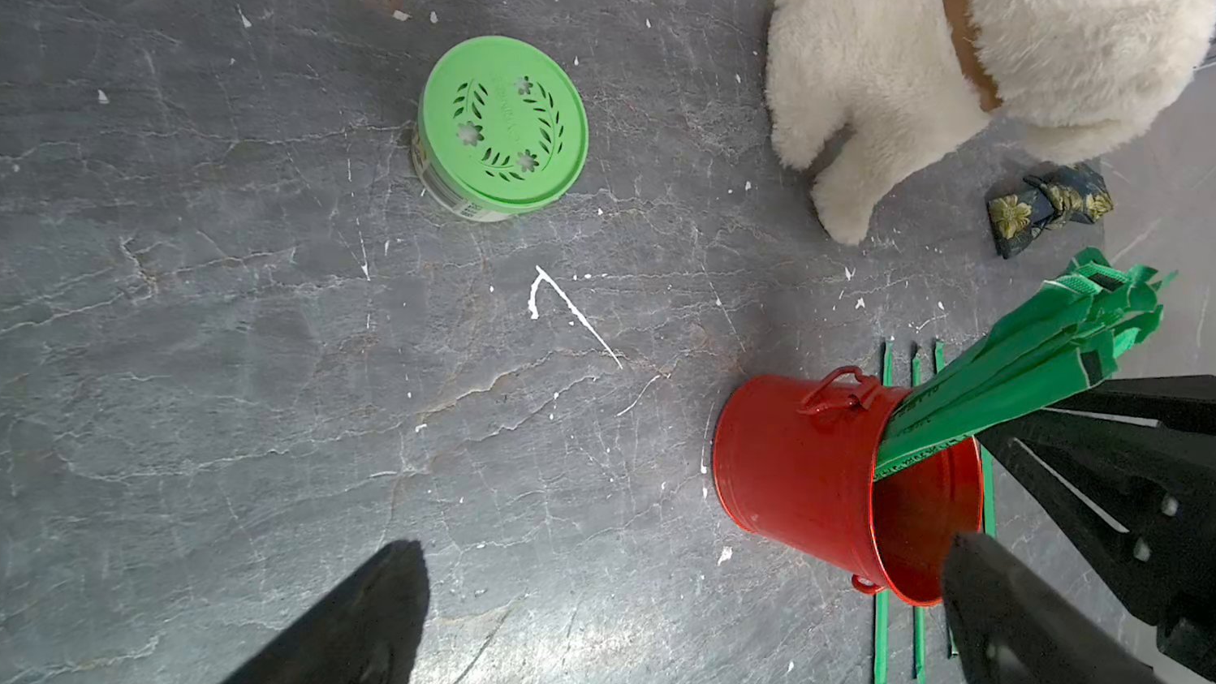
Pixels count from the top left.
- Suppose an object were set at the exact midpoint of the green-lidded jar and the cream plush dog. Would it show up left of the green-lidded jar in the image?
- No.
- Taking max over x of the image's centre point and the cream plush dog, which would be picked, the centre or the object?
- The object.
